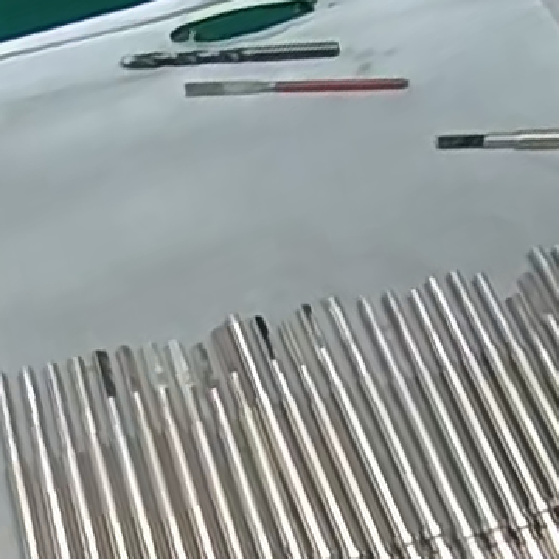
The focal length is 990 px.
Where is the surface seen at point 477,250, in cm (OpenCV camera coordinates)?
(8.6, -1.2, 43.8)

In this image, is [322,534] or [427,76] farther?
[427,76]

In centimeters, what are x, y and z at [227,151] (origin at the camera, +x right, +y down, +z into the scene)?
(-2.4, -5.9, 45.5)

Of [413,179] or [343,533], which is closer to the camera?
[343,533]

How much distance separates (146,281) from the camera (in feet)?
1.360

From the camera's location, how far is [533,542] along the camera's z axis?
36.7 centimetres

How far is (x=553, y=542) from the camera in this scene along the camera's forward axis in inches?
14.47

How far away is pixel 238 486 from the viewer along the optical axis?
370 mm

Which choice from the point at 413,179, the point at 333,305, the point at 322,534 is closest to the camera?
the point at 322,534

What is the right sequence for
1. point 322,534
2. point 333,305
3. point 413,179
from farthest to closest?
point 413,179, point 333,305, point 322,534

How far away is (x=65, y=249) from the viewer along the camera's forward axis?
42.0 centimetres

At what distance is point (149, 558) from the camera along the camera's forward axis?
13.78 inches

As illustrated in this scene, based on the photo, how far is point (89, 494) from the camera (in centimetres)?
36.3

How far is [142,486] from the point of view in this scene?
36.6 centimetres

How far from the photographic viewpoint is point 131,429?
380 mm

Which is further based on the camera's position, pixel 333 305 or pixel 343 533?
pixel 333 305

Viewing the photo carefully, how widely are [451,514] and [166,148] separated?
204 mm

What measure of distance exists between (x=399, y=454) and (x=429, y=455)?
0.45 inches

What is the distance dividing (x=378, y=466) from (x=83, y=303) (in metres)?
0.137

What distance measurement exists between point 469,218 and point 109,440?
190 millimetres

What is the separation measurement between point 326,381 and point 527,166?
0.500 ft

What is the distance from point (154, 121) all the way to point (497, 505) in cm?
22.7

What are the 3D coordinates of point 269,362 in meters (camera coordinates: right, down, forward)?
(-0.004, 0.033, 0.398)
